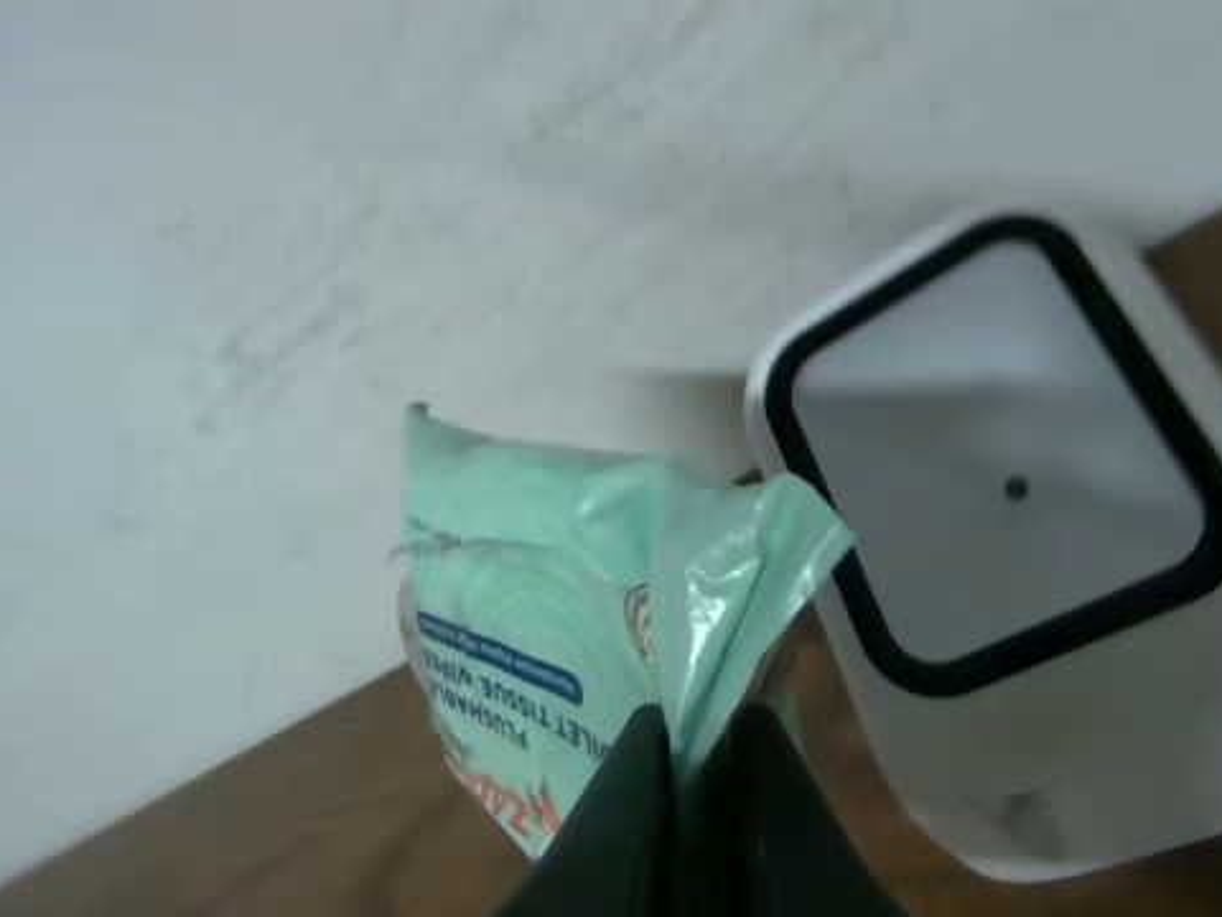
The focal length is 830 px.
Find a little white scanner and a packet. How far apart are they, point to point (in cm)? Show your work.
Little white scanner: pixel (1123, 650), depth ~ 14.2 cm
Packet: pixel (614, 574), depth ~ 11.0 cm
Difference across the image ~ 8.7 cm
Depth difference = 14.2 - 11.0 = 3.2 cm
Straight-line distance = sqrt(difference across the image**2 + depth difference**2) = sqrt(8.7**2 + 3.2**2) = 9.3 cm
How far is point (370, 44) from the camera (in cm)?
18.5
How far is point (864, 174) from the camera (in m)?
0.222
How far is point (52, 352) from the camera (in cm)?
23.9
